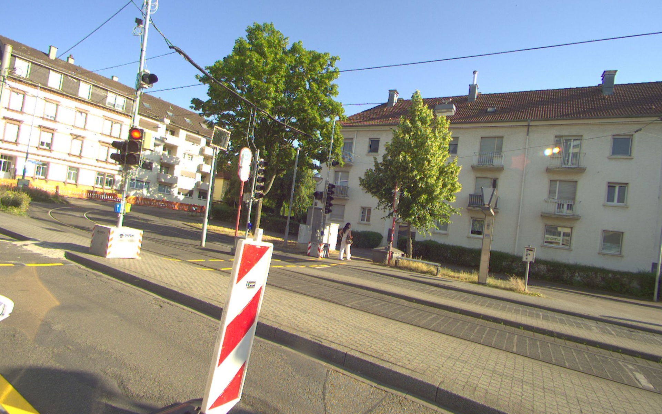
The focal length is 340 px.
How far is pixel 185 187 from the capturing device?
53.6 metres

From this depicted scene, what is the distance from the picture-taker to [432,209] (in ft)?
48.4

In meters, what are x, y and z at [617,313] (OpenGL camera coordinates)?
(8.98, -2.96, -10.74)

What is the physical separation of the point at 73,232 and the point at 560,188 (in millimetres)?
26354

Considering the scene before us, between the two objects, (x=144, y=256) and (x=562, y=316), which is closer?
(x=144, y=256)

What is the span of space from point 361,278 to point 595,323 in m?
6.56

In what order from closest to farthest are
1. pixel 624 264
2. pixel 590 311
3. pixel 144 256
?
pixel 144 256, pixel 590 311, pixel 624 264

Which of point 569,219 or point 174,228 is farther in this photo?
point 569,219

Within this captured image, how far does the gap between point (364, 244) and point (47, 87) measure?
132 feet

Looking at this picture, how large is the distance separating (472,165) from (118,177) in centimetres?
4400

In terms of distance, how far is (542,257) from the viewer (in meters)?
22.5

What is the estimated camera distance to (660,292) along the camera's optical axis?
16587 mm

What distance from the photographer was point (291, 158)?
750 inches

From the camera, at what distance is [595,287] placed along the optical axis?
703 inches

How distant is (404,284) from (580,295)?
10.5m

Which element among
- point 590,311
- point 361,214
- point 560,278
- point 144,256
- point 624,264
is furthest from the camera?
point 361,214

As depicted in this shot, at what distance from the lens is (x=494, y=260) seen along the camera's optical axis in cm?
1998

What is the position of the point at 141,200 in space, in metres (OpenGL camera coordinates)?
(-23.65, 1.89, -42.06)

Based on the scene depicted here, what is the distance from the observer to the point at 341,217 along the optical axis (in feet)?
99.8

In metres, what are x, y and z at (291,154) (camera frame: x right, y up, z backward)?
(-2.23, 3.29, -18.73)

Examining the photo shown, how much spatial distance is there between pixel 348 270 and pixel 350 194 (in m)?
17.8

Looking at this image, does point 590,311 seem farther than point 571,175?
No

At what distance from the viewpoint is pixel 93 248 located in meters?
7.38
